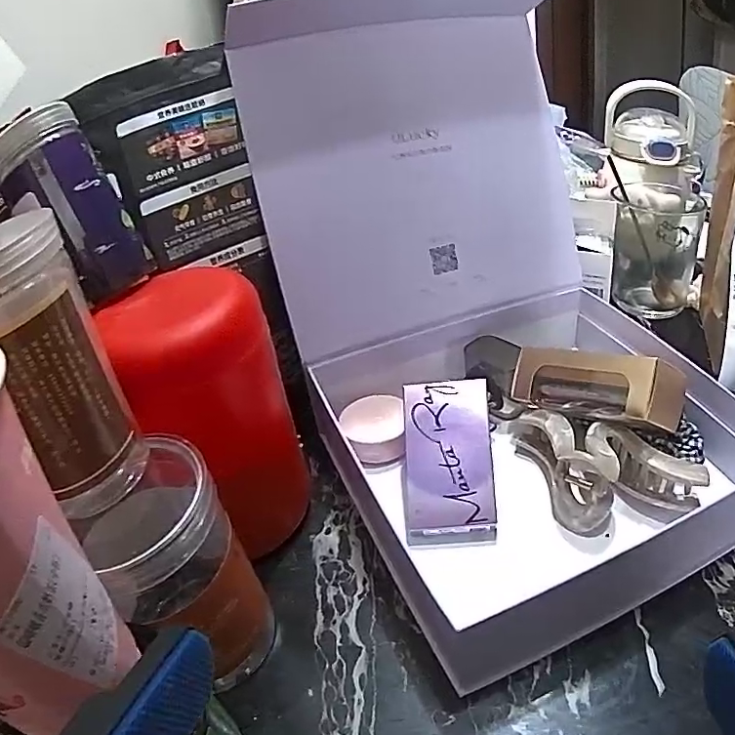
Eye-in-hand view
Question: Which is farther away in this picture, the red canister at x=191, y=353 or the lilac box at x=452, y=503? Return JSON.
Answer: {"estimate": "lilac box"}

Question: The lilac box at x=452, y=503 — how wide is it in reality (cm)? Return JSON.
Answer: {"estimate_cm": 5.0}

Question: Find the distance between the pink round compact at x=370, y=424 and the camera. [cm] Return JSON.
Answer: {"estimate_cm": 38.6}

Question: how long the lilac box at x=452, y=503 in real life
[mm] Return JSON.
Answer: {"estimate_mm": 93}

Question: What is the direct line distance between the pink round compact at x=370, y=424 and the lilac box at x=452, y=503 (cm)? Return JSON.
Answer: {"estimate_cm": 8.8}

